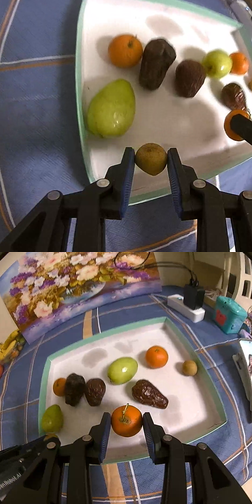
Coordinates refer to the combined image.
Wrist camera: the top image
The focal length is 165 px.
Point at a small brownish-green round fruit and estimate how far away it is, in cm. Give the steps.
Pixel: (151, 158)
Edge pixels: (137, 149), (165, 167)
Span in the image = √((165 − 137)² + (167 − 149)²) = 33 px
Actual span ≈ 2.2 cm
Depth = focal length × actual span ÷ span in the image = 165 × 2.2 ÷ 33 = 11.0 cm
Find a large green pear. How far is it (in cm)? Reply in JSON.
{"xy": [111, 108], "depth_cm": 12.0}
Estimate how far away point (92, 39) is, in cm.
16.3
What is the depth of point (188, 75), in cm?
16.8
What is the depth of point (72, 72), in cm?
14.9
